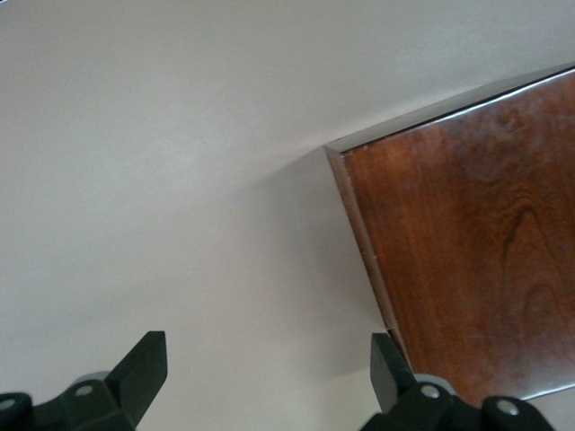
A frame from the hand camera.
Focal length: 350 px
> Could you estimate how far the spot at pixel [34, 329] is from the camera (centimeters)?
62.4cm
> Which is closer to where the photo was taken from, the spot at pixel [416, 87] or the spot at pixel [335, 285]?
The spot at pixel [416, 87]
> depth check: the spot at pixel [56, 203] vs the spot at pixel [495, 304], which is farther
The spot at pixel [56, 203]
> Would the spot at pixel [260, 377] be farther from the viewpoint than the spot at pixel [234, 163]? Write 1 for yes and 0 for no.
1
